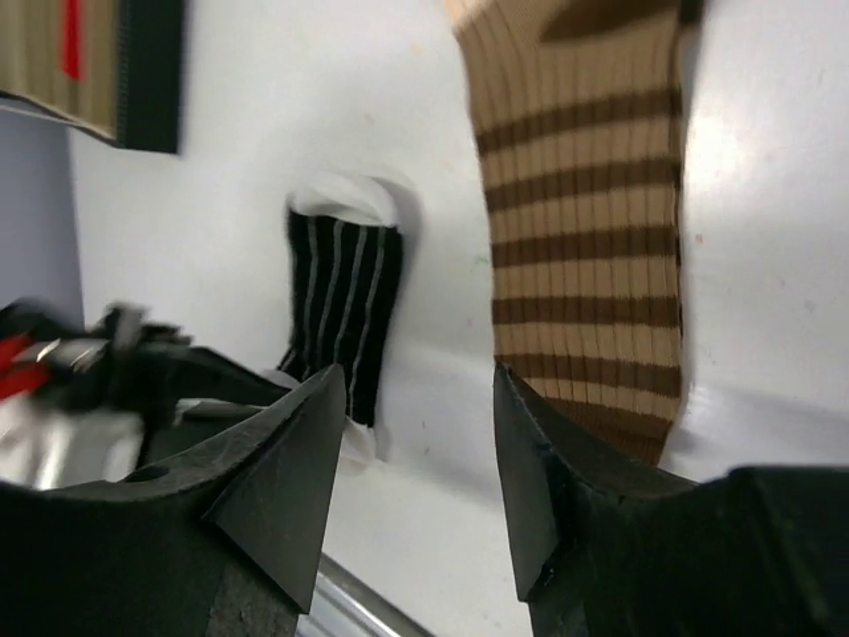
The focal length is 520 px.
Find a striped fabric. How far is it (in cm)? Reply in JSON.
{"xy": [576, 100], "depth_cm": 19.5}
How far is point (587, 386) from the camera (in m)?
0.21
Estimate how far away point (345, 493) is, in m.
0.33
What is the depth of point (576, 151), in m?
0.20
